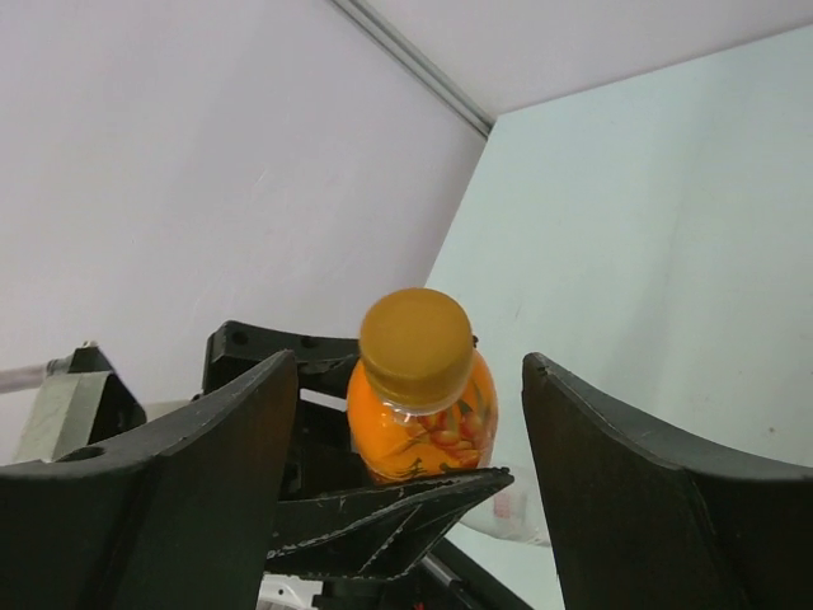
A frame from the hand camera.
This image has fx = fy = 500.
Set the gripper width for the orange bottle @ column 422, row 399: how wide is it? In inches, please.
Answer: 2.3 in
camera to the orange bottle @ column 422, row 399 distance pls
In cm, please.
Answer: 16.9 cm
